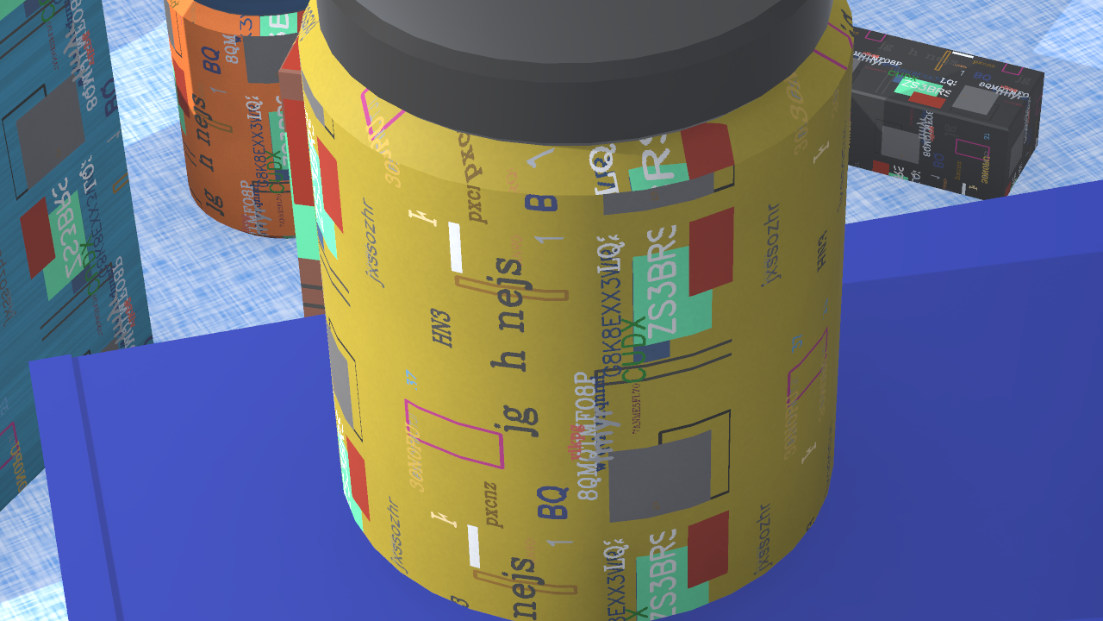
Operator: depth of the spot at (670,176)
A. 42.9 cm
B. 21.8 cm
C. 5.6 cm
D. 11.1 cm
Robot: A. 42.9 cm
Operator: I need to know which of the spot at (573,14) and the spot at (1088,312) is farther from the camera.
A. the spot at (1088,312)
B. the spot at (573,14)
Robot: A. the spot at (1088,312)
Operator: Now find how far the spot at (1088,312) is from the spot at (1018,189).
A. 54.7 cm
B. 236.6 cm
C. 113.7 cm
Robot: A. 54.7 cm
Operator: The spot at (131,166) or the spot at (322,203): which one is farther away from the camera?
A. the spot at (131,166)
B. the spot at (322,203)
Robot: A. the spot at (131,166)
